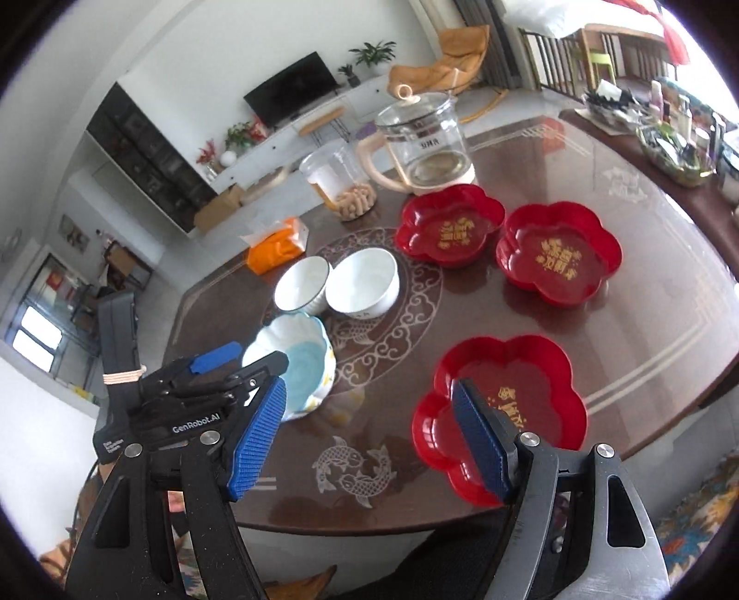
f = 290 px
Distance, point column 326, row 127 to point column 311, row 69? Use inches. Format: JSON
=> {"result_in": 26.3}
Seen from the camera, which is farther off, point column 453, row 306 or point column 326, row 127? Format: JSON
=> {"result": "point column 326, row 127"}
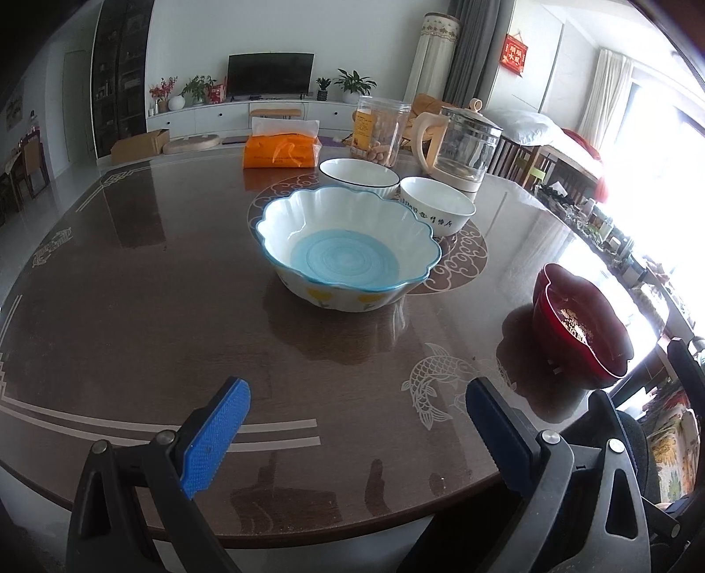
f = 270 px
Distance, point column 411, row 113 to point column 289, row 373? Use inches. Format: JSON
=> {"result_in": 106.1}
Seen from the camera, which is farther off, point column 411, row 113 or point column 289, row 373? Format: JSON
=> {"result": "point column 411, row 113"}
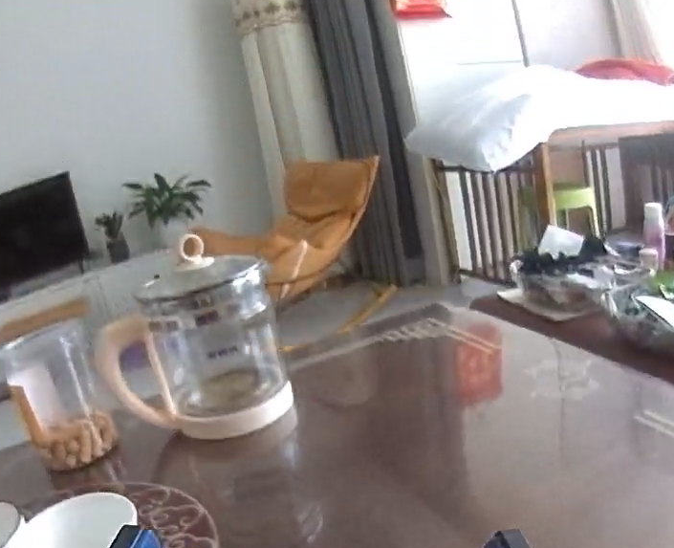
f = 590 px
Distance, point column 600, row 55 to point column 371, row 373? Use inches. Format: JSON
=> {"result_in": 124.3}
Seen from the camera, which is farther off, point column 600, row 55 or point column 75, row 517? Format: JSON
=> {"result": "point column 600, row 55"}
